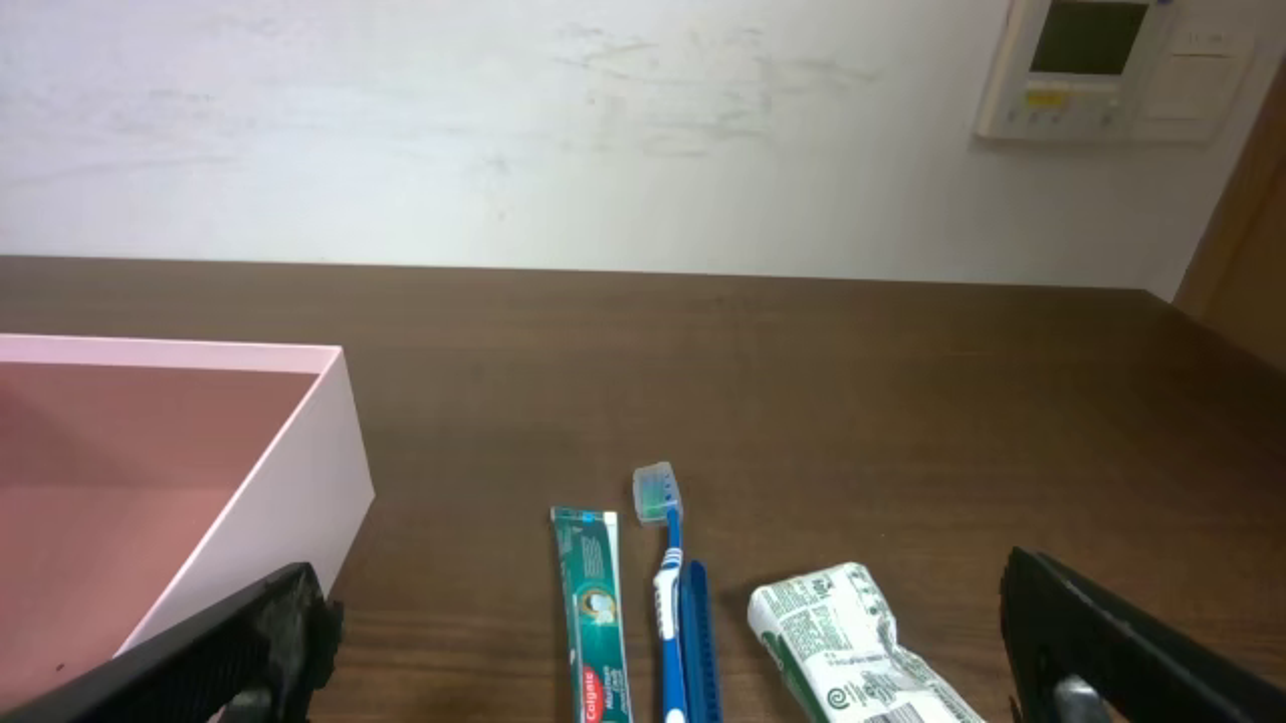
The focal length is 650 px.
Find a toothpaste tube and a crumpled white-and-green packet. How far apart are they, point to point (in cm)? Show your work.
Toothpaste tube: at (589, 615), depth ≈ 26.7 cm
Crumpled white-and-green packet: at (844, 641), depth ≈ 25.1 cm
Difference in the image plane ≈ 10.0 cm
Depth difference = 26.7 − 25.1 = 1.6 cm
Total distance = √(difference in the image plane² + depth difference²) = √(10.0² + 1.6²) = 10.1 cm
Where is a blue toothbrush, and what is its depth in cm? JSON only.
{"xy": [666, 583], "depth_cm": 29.2}
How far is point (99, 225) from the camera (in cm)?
58.4
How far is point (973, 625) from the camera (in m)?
0.294
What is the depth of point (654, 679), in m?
0.264
